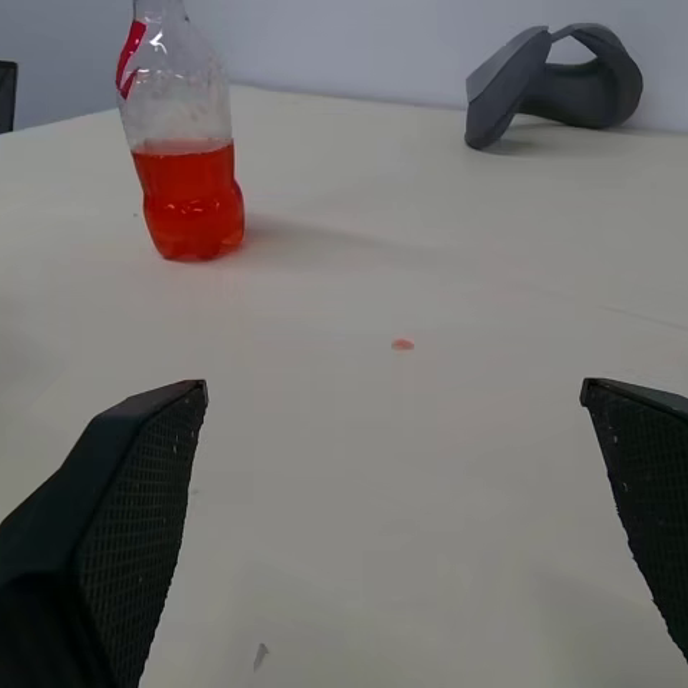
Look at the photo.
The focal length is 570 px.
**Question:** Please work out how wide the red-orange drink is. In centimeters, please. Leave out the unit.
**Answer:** 5.6

